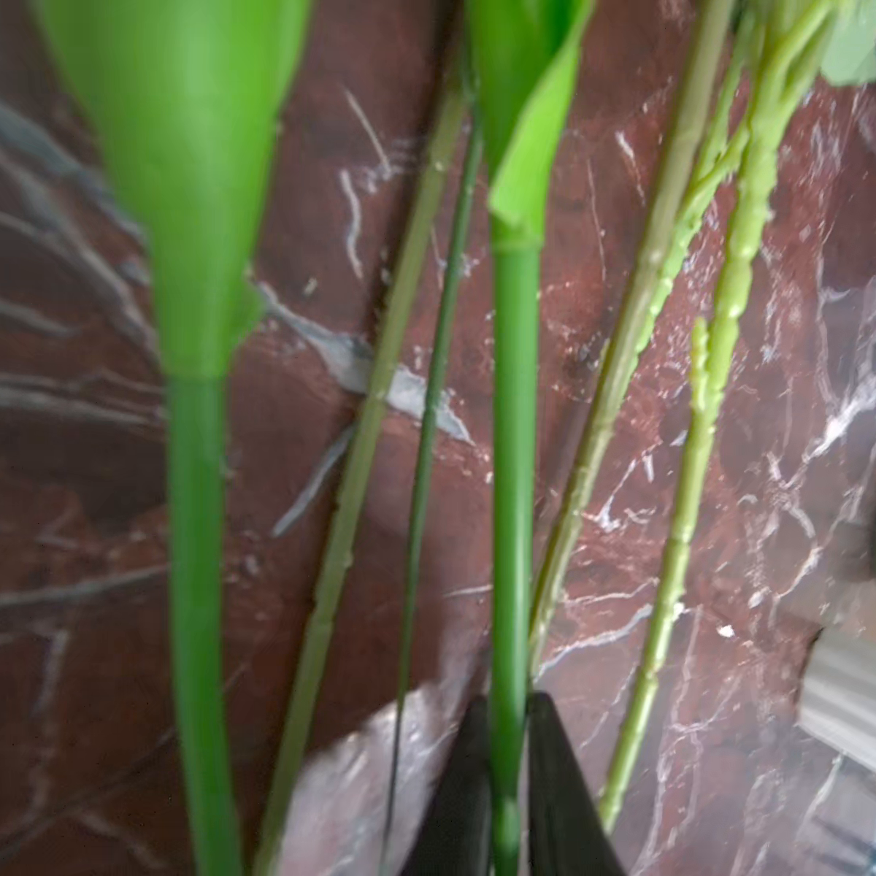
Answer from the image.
The left-right offset of the stem @ 450,101 with respect to the end effector is 0.4 inches left.
From the lens, the stem @ 450,101 is about 3.2 inches away.
